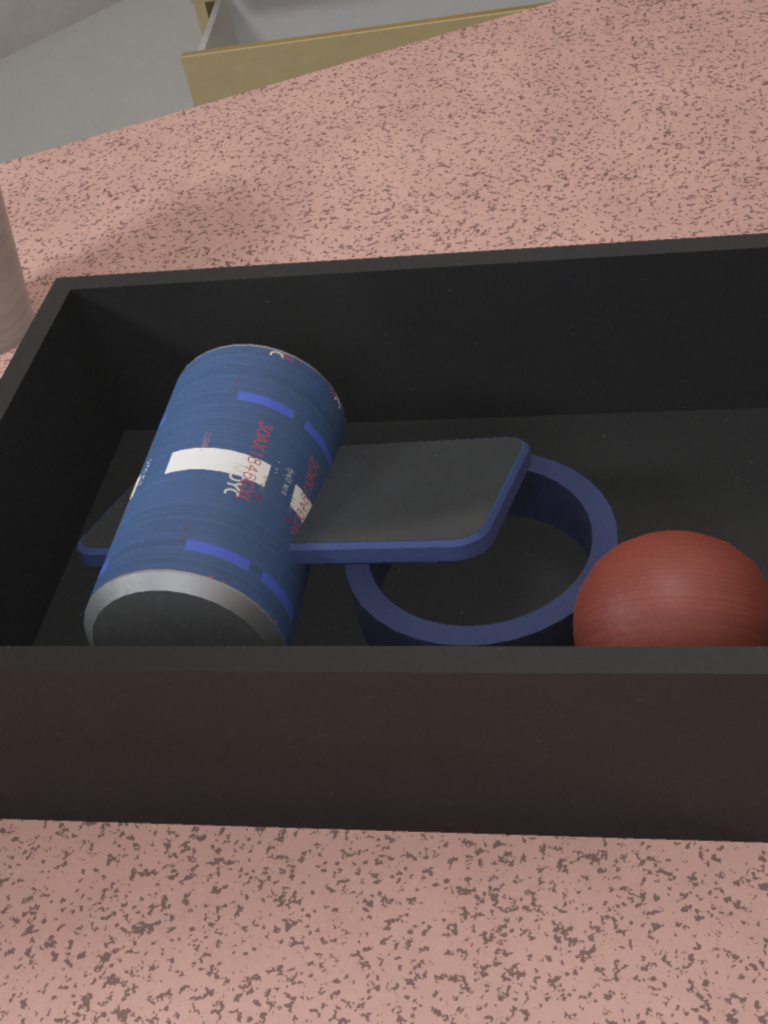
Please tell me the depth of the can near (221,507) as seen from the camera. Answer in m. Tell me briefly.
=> Roughly 0.434 m from the viewpoint.
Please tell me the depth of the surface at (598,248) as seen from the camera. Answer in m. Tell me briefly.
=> Roughly 0.490 m from the viewpoint.
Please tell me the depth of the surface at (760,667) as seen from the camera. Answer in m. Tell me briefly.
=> Roughly 0.342 m from the viewpoint.
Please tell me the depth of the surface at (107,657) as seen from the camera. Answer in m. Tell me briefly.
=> Roughly 0.382 m from the viewpoint.
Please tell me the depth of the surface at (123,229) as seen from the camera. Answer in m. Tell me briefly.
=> Roughly 0.710 m from the viewpoint.
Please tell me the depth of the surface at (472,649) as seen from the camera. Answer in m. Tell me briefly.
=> Roughly 0.362 m from the viewpoint.
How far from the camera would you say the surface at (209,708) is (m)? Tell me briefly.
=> Around 0.384 m.
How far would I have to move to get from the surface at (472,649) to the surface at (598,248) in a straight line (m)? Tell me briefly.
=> Roughly 0.191 m.
